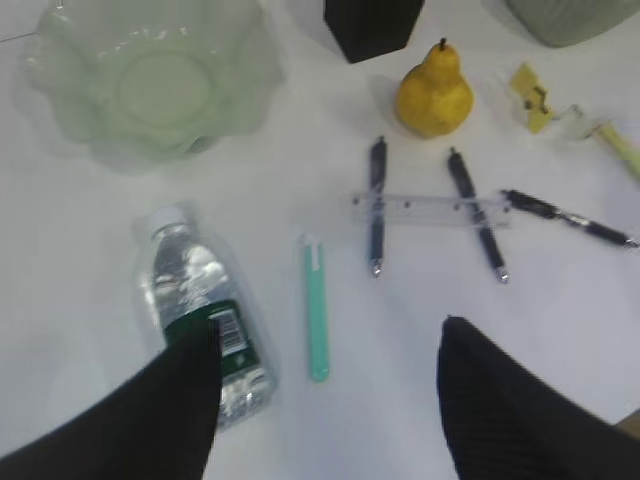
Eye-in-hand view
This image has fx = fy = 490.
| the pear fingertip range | 15.4 inches |
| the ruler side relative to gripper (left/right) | right |
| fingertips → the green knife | 12.1 inches |
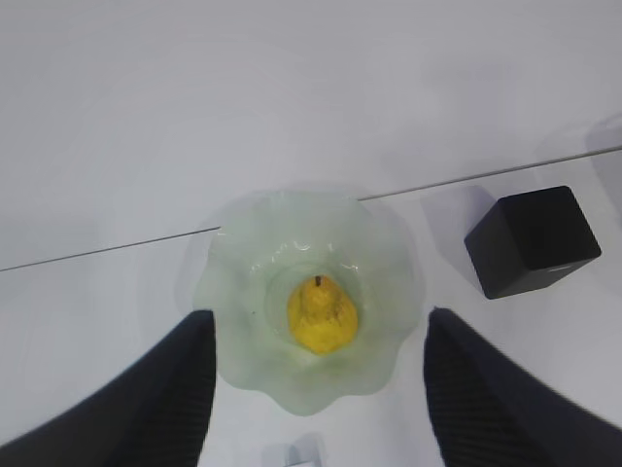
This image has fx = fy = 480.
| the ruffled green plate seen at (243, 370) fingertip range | 13.8 inches |
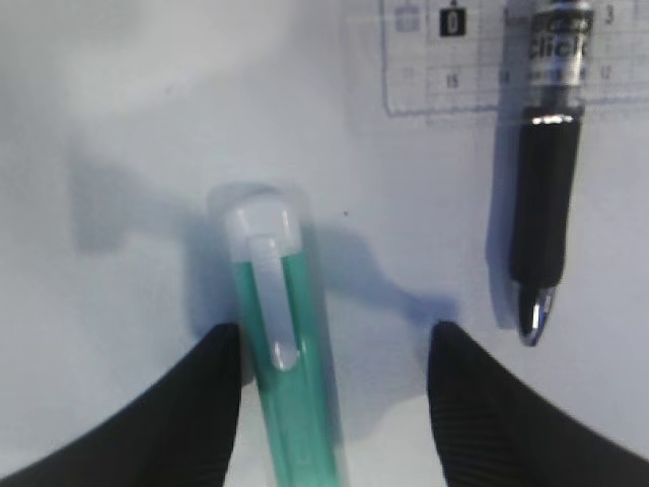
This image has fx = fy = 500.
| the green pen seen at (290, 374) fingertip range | 0.5 inches |
